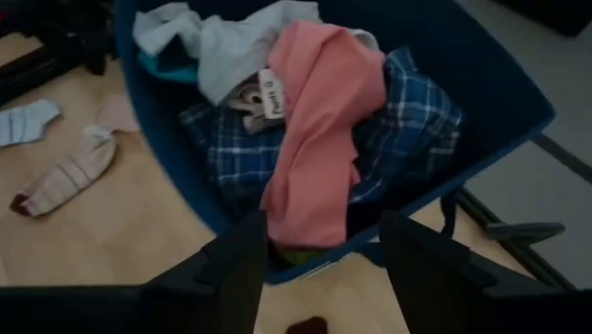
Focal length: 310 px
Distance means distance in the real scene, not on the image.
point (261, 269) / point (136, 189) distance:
49 cm.
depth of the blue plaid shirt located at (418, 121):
30 cm.
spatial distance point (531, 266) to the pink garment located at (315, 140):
39 cm.
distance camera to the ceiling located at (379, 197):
Not in view.
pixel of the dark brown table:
No dark brown table in view.
